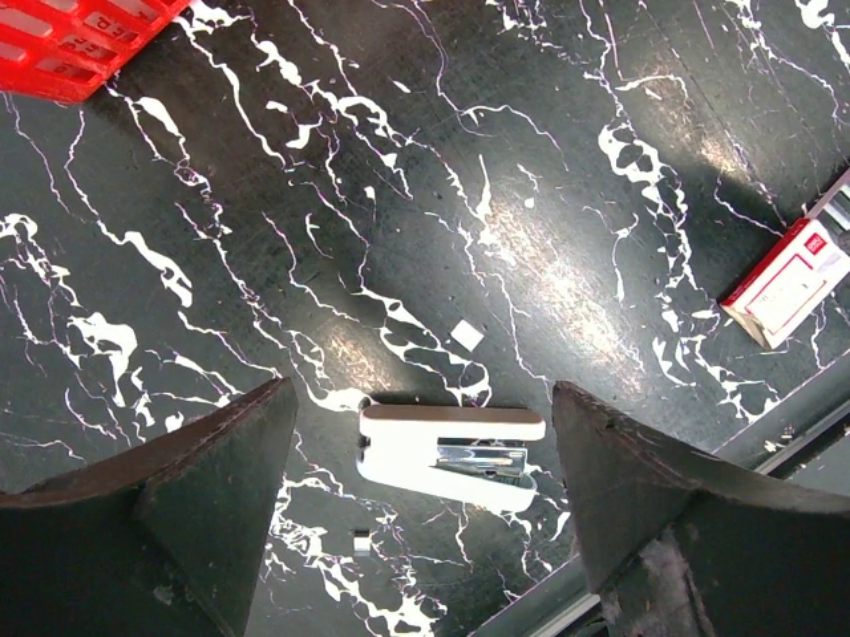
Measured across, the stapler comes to 2.0 in.
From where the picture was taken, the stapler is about 11.5 in away.
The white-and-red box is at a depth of 11.6 in.
